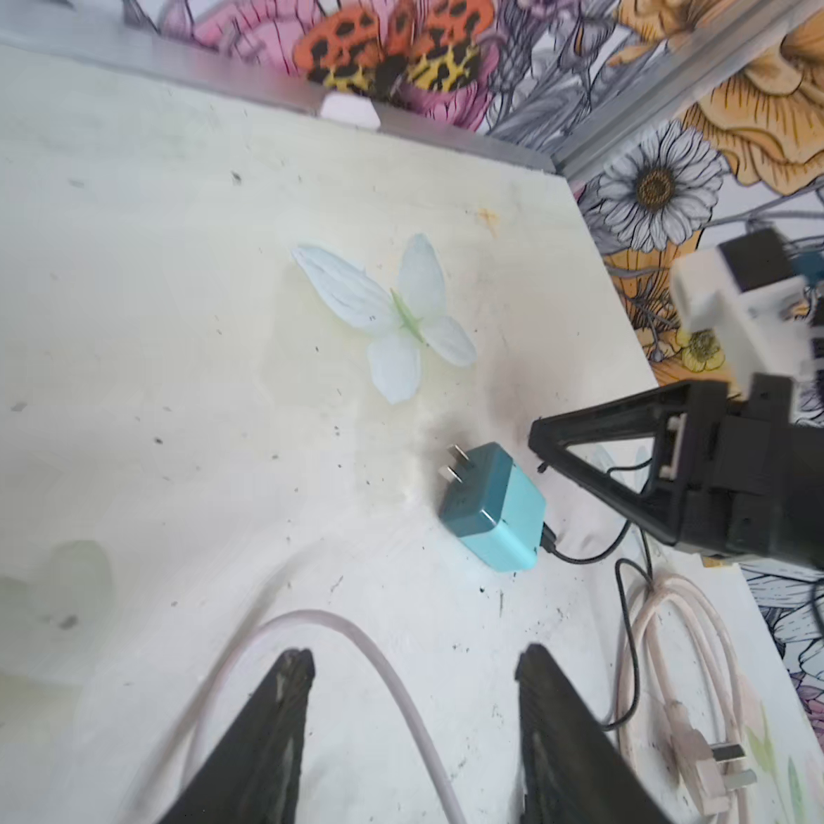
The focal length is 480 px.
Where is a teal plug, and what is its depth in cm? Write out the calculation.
Position in the image: (491, 511)
Opposite edges: (452, 465), (537, 549)
Size in pixels = sqrt((537 - 452)^2 + (549 - 465)^2) = 120 px
Real size: about 5.5 cm
Depth = focal length * real size / size in pixels = 480 * 5.5 / 120 = 22.0 cm
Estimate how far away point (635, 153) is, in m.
0.53
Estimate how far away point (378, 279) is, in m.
0.25
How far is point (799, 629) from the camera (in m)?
0.54
